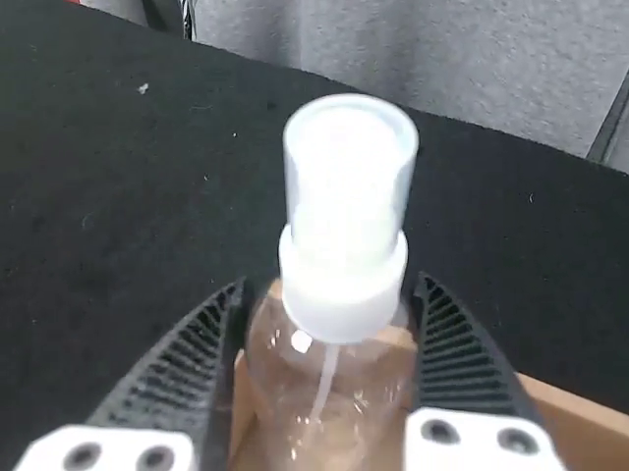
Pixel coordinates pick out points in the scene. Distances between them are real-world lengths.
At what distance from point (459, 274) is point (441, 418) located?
0.501 feet

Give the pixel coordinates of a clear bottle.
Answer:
[324,392]

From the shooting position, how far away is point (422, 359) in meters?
0.097

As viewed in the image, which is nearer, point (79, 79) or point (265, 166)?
point (265, 166)

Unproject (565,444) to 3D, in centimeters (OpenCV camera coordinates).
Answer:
(8.7, 7.3, 15.1)

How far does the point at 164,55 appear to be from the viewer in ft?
1.058

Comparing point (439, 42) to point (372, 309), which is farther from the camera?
point (439, 42)

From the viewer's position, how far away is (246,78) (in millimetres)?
308

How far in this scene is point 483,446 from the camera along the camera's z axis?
75 mm

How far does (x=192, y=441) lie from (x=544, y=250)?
8.34 inches

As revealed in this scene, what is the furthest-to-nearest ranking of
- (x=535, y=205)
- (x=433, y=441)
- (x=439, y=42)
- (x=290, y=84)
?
(x=439, y=42), (x=290, y=84), (x=535, y=205), (x=433, y=441)

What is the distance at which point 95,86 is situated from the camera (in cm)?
30.4

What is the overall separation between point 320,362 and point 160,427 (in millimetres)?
40

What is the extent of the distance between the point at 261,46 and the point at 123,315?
0.987 feet

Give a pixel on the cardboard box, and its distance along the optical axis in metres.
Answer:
(580,412), 0.137 metres

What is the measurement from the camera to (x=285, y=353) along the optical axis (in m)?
0.107

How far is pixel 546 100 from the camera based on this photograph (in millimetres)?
375

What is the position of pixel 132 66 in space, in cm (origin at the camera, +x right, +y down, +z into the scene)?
(-12.5, -11.6, 31.6)

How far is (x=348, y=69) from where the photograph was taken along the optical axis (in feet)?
1.355
